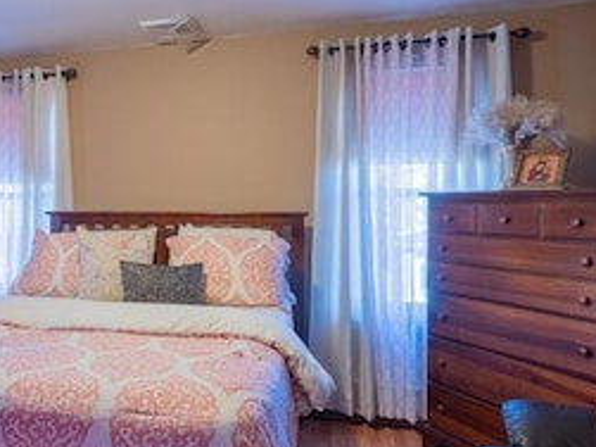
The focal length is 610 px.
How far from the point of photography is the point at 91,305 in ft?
8.58

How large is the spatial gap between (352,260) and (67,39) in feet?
7.33

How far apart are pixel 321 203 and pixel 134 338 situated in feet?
5.99

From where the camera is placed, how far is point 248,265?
10.3ft

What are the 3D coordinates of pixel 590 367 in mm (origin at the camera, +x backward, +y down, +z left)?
(-2689, 550, -1054)

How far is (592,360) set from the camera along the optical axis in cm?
268

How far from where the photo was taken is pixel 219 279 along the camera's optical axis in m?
3.07

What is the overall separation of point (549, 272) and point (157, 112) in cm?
236

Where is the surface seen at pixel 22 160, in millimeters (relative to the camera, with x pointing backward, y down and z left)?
(-3854, -431, 1893)

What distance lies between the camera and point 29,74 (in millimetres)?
3839

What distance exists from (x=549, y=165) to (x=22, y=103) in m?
3.11

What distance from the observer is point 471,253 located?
3.17 m

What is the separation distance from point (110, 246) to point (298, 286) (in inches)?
45.2

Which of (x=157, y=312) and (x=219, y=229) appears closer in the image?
(x=157, y=312)

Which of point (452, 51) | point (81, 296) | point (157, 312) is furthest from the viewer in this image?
point (452, 51)

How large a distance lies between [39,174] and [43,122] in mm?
359

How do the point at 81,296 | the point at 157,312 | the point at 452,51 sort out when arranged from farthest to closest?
the point at 452,51, the point at 81,296, the point at 157,312

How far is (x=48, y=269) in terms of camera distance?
3033 millimetres

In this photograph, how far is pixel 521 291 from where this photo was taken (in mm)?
2938

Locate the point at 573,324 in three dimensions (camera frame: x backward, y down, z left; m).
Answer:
(-2.75, 0.40, -1.02)

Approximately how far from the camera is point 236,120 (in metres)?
3.84

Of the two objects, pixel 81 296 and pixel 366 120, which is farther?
pixel 366 120

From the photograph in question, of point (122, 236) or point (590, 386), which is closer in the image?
point (590, 386)
